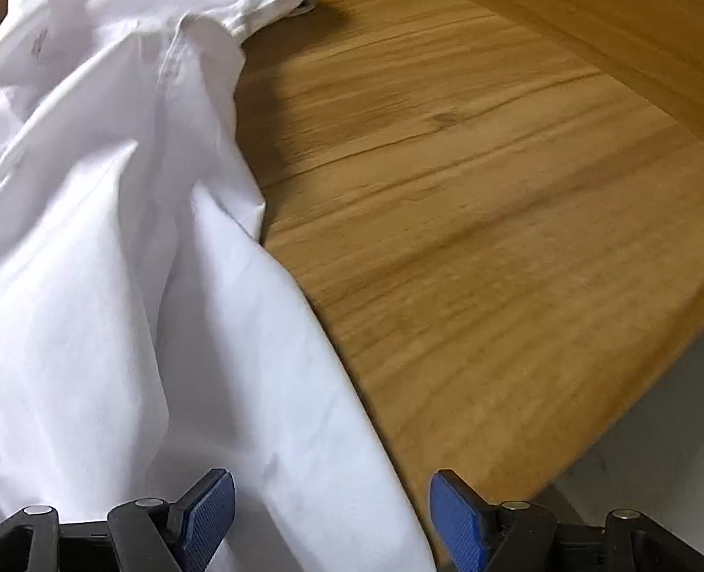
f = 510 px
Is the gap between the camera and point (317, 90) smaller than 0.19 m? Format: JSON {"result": false}
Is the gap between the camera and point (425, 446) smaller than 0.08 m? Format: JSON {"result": false}
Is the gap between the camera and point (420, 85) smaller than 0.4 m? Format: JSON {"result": true}
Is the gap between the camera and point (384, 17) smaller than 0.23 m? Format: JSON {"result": false}
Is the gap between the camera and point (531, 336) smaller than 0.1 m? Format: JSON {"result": false}
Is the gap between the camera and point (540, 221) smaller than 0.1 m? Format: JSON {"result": false}
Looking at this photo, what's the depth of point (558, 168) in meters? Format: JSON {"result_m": 0.265}
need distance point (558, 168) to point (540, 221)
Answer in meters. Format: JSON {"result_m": 0.051}
